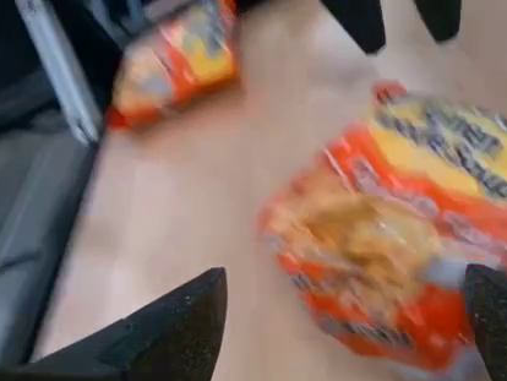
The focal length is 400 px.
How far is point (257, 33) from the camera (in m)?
0.355
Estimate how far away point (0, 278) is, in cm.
27.0
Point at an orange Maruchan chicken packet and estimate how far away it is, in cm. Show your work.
Location: (179, 63)
Endpoints: (114, 90), (233, 30)
Span in pixels = sqrt((233 - 114)^2 + (90 - 30)^2) = 133 px
True span: about 11.2 cm
Depth = focal length * true span / span in pixels = 400 * 11.2 / 133 = 33.7 cm
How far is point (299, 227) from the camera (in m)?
0.143
